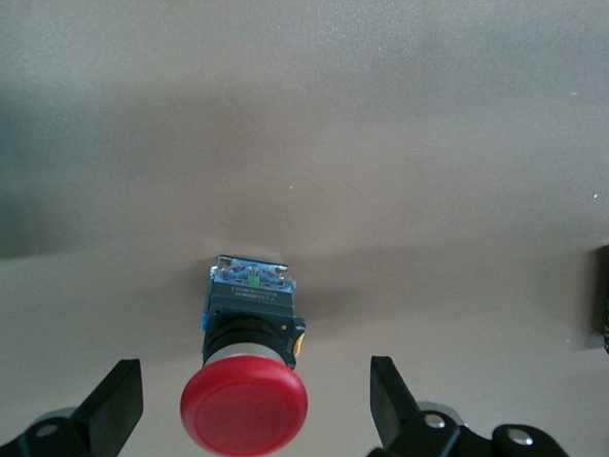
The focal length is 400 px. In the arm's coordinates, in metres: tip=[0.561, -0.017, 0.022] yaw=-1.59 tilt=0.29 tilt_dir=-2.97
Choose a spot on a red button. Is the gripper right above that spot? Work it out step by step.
Red button: pixel (246, 403)
Spot straight below the gripper: (258, 319)
Offset right in the image ≈ -0.002 m
Offset up in the image ≈ 0.023 m (as if seen from straight overhead; perspective puts the point's pixel below the landing spot)
Image right, in the arm's axes = (cos(yaw), sin(yaw)) = (cos(-1.59), sin(-1.59)) = (-0.019, -1.000)
Image up, in the arm's axes = (-sin(yaw), cos(yaw)) = (1.000, -0.019)
Move = offset right × image right + offset up × image up = -0.002 × (-0.019, -1.000) + 0.023 × (1.000, -0.019) = (0.023, 0.002) m
New position = tip + move = (0.561, -0.017) + (0.023, 0.002) = (0.584, -0.015) m
Distance to move = √(0.023² + 0.002²) = 0.023 m
Lined up (within 0.02 m)? 0.023 ≥ 0.02, so no
